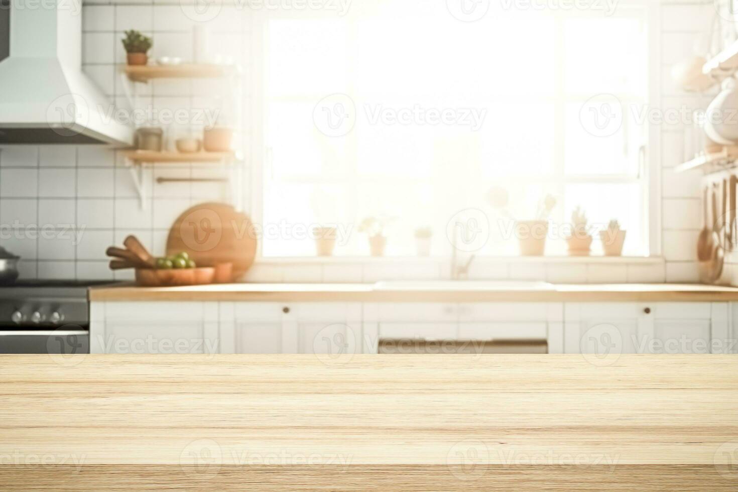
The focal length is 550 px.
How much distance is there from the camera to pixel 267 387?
687mm

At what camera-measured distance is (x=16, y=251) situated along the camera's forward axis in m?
2.93

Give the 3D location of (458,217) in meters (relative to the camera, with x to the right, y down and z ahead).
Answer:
(0.48, -0.16, 2.98)

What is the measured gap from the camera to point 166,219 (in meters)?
2.94

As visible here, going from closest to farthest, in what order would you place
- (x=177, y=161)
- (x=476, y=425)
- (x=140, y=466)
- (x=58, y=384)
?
(x=140, y=466), (x=476, y=425), (x=58, y=384), (x=177, y=161)

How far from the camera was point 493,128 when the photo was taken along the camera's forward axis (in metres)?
3.03

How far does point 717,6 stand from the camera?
2.85 m

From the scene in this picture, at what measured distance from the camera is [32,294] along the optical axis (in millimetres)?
2227

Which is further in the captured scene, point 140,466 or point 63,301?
point 63,301

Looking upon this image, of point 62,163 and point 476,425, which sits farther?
point 62,163

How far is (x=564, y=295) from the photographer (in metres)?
2.21

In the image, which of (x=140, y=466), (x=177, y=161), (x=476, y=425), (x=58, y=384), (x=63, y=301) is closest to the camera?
(x=140, y=466)

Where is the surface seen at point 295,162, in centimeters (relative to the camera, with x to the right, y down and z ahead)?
(-41, -46, 307)

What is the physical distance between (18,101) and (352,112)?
1555mm

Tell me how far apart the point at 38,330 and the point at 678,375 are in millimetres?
2275

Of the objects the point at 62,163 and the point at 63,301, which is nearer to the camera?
the point at 63,301

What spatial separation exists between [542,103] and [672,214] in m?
0.89

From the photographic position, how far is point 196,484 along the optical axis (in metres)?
0.42

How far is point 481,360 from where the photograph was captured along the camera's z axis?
2.97 feet

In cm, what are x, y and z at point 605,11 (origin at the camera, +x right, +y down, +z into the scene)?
(127, -126, 296)

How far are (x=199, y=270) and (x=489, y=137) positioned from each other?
168cm

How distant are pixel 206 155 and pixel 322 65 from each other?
2.80ft

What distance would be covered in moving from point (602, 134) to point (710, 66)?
617mm
